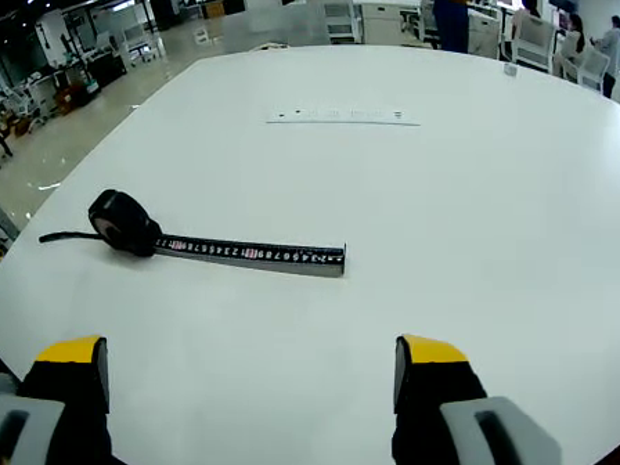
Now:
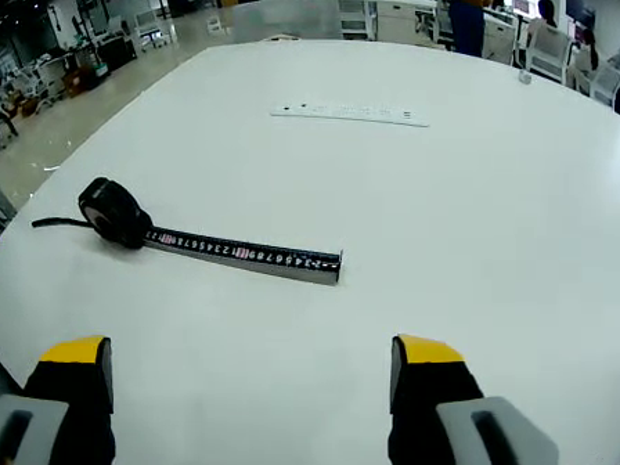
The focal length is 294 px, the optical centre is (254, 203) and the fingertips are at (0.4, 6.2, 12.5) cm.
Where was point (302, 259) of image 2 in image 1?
[308, 255]
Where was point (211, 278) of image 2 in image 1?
[220, 280]
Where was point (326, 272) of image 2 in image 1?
[332, 266]
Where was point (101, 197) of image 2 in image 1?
[112, 207]
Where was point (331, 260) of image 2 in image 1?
[336, 254]
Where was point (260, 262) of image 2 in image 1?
[269, 260]
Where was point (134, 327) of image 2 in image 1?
[142, 331]
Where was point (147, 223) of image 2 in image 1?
[156, 231]
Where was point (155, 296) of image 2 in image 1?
[168, 300]
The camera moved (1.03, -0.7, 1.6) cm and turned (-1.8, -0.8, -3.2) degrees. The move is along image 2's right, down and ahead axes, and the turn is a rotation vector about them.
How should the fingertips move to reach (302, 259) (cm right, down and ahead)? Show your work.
Match in image 1: (308, 255)
Lens distortion: small
With the camera's turn undone = (308, 255) rotated by (1.8, 0.8, 3.2) degrees = (309, 249)
Shift in y = 249 - 259 = -10 px
Pixels from centre = 249 - 203 = 46 px
Depth = (focal length * move down - pixels from centre * move ahead) / shift = (294 * (-0.7) - 46 * 1.6) / (-10) = (-205.8 - 73.6) / (-10) = -279.4 / (-10) = 27.9 cm
Right of the camera ~ 4.6 cm
Down from the camera ~ 5.5 cm
Offset = (right, down, depth) - fingertips = (4.6, 5.5, 27.9) - (0.4, 6.2, 12.5) = (4.2, -0.7, 15.4) cm
Is that point where the fingertips would close? no
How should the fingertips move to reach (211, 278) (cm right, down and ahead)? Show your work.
Match in image 1: (220, 280)
Lens distortion: too large to triangulate
Estimated depth ~ 30.1 cm
Right of the camera ~ -4.6 cm
Down from the camera ~ 8.0 cm
Offset = (right, down, depth) - fingertips = (-4.6, 8.0, 30.1) - (0.4, 6.2, 12.5) = (-5.0, 1.8, 17.6) cm
Is that point where the fingertips would close? no
